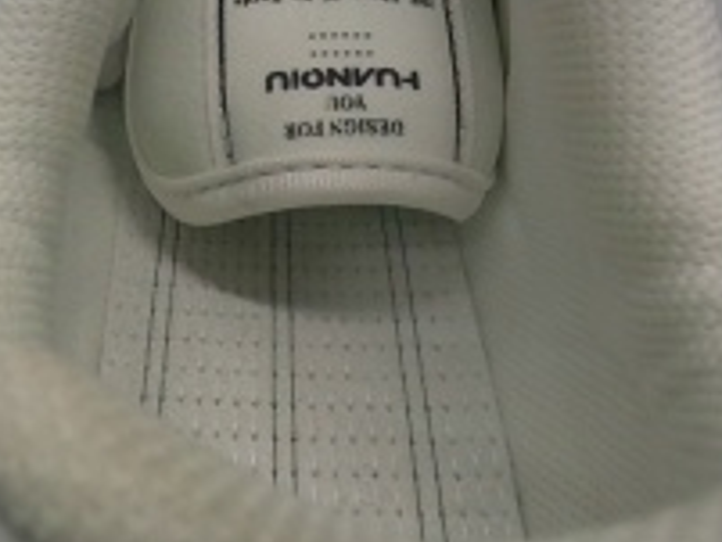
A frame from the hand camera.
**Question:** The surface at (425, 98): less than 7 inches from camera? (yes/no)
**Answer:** Yes.

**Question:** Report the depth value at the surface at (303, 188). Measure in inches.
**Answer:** Roughly 3 inches.

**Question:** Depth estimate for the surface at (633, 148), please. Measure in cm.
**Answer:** Roughly 8 centimetres.

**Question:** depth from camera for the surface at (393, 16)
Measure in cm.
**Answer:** Roughly 9 centimetres.

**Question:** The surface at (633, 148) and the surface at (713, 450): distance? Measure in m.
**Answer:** Roughly 0.03 metres.

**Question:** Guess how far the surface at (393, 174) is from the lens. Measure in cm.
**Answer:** Roughly 9 centimetres.

